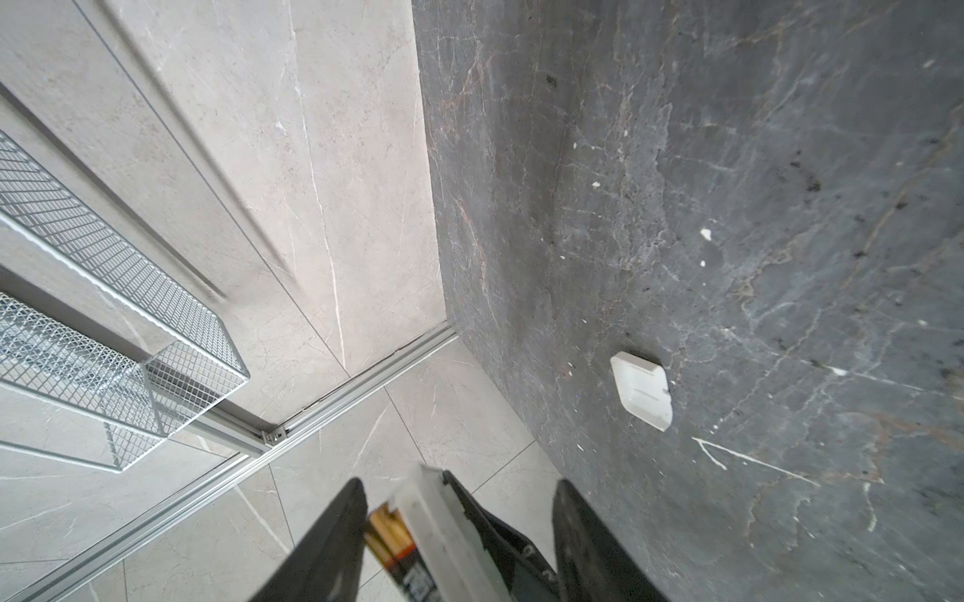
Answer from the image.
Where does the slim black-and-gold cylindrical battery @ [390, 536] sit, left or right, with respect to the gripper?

left

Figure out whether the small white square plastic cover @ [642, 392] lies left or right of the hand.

right

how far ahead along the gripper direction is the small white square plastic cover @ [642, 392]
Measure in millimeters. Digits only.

138

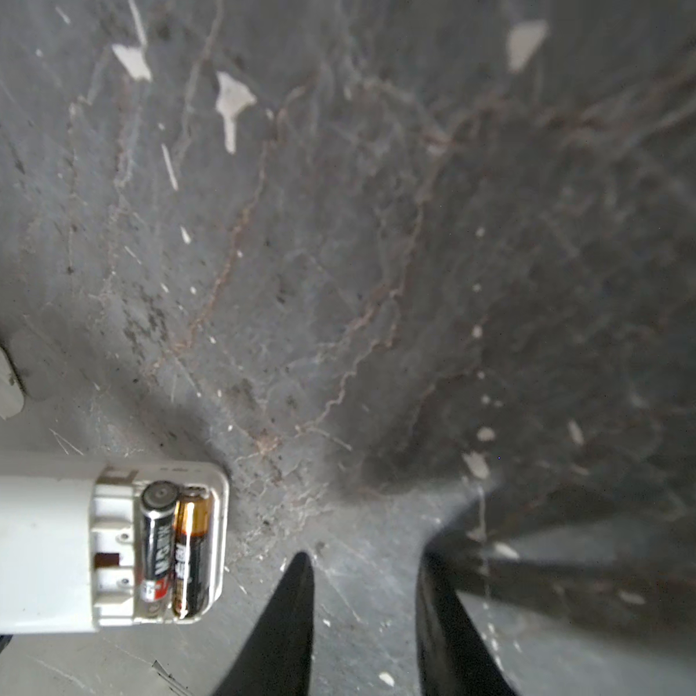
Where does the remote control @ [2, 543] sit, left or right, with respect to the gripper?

left

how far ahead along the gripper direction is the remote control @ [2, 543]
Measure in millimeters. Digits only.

14

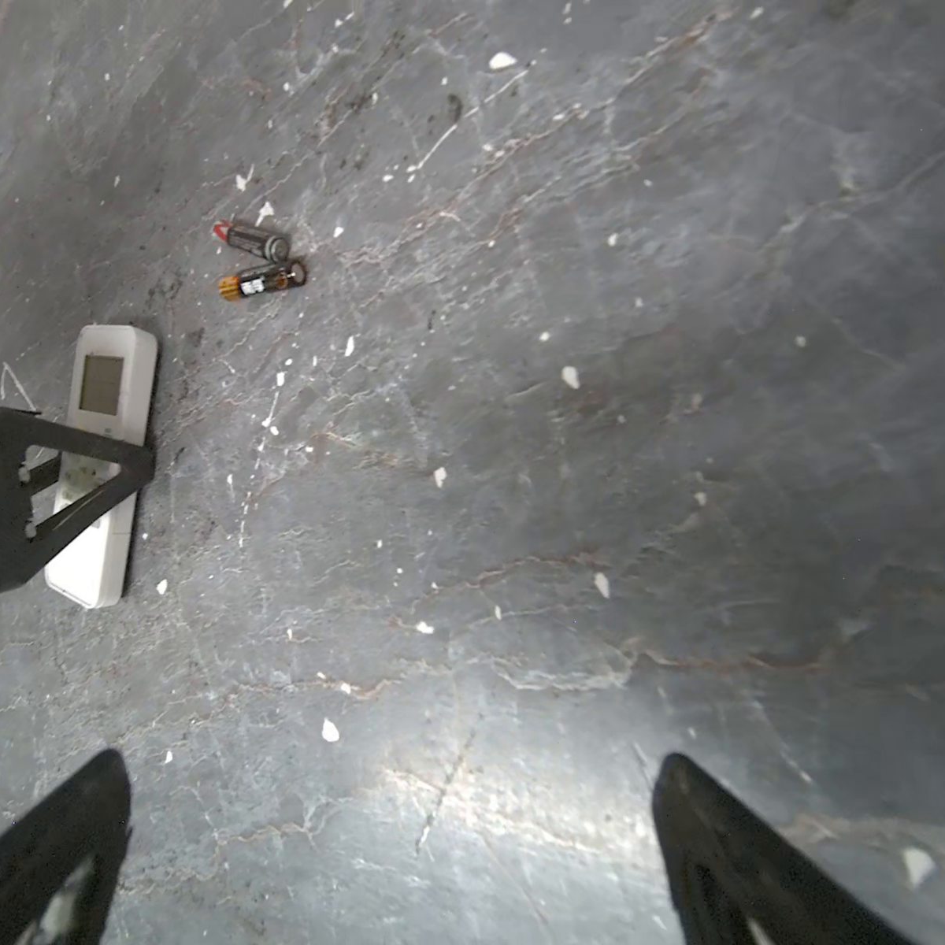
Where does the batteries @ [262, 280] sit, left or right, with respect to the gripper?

left

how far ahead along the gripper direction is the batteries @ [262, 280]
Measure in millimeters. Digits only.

169

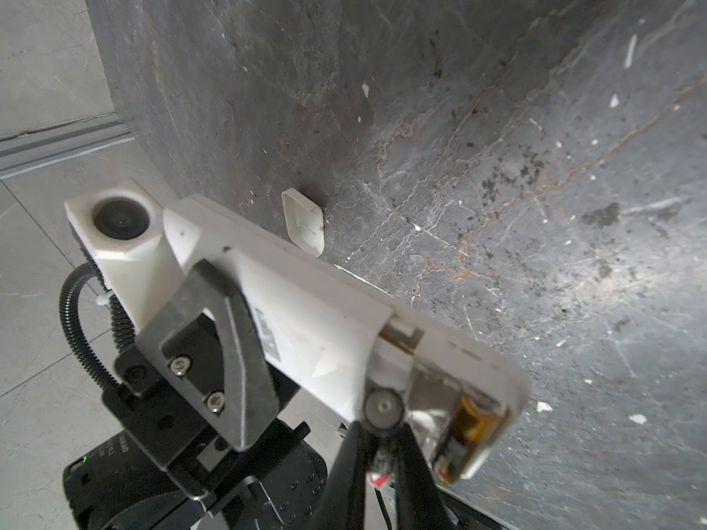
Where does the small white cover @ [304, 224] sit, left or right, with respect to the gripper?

left

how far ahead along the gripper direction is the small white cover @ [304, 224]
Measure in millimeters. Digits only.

196

